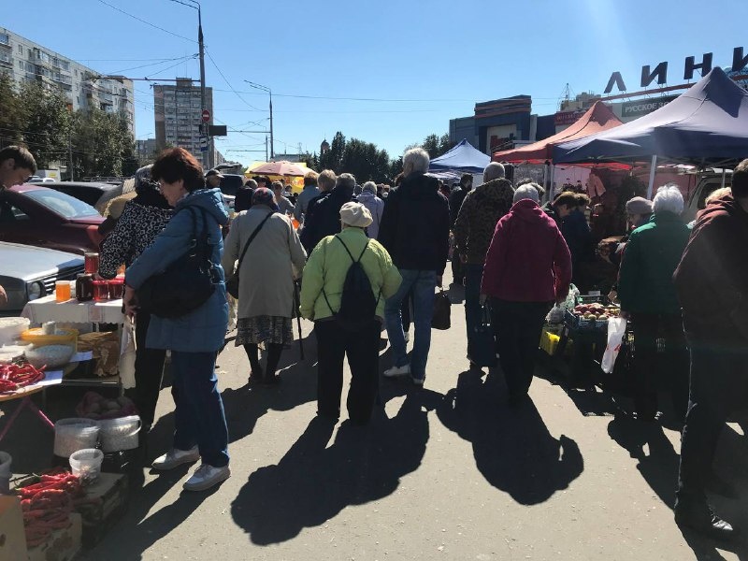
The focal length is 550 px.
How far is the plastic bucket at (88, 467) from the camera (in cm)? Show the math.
Edges: (68, 459), (103, 459)
Physical size ≈ 18.2 cm
Apparent size = 103 - 68 = 35 px
Distance = focal length * physical size / apparent size = 550 * 18.2 / 35 = 286.0 cm
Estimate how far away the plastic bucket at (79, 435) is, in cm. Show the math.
Edges: (53, 438), (97, 438)
Physical size ≈ 25.3 cm
Apparent size = 97 - 53 = 44 px
Distance = focal length * physical size / apparent size = 550 * 25.3 / 44 = 316.2 cm
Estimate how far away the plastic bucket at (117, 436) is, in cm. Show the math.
Edges: (99, 434), (139, 434)
Physical size ≈ 24.5 cm
Apparent size = 139 - 99 = 40 px
Distance = focal length * physical size / apparent size = 550 * 24.5 / 40 = 336.9 cm
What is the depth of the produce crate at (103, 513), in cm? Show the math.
Edges: (128, 480), (82, 539)
Physical size ≈ 38.3 cm
Apparent size = sqrt((128 - 82)^2 + (539 - 480)^2) = 75 px
Distance = focal length * physical size / apparent size = 550 * 38.3 / 75 = 280.9 cm
